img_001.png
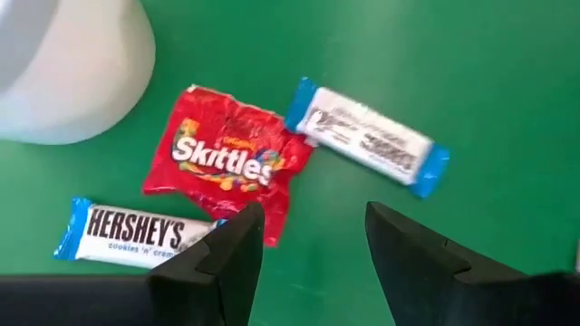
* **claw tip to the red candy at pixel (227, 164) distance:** 7cm
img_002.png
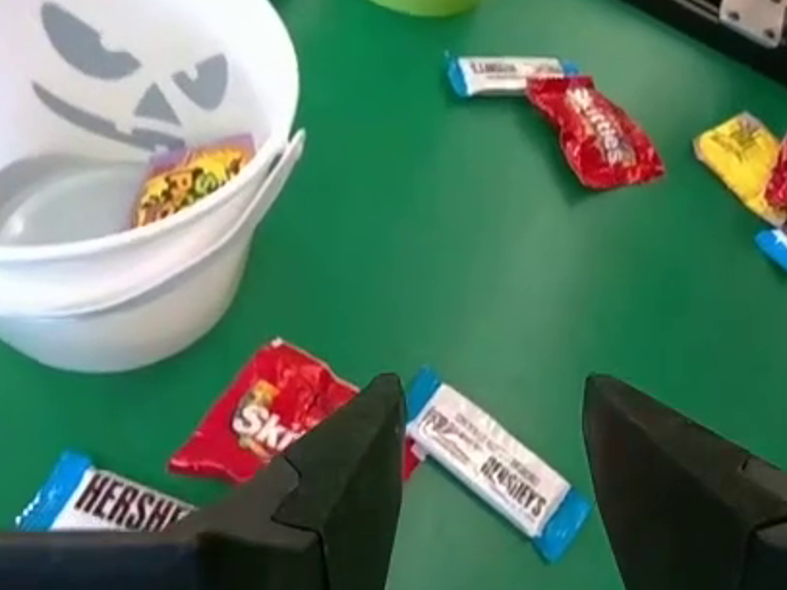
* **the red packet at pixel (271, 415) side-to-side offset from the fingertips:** left: 8cm
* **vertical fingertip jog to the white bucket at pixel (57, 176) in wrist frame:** up: 1cm
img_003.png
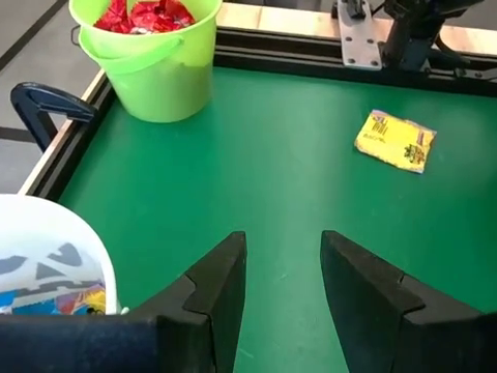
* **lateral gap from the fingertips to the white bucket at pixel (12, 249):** left: 17cm
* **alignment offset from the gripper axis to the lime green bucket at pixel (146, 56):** left: 11cm, up: 7cm
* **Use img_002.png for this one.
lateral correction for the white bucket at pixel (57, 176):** left
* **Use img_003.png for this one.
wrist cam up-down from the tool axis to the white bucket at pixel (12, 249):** down: 5cm
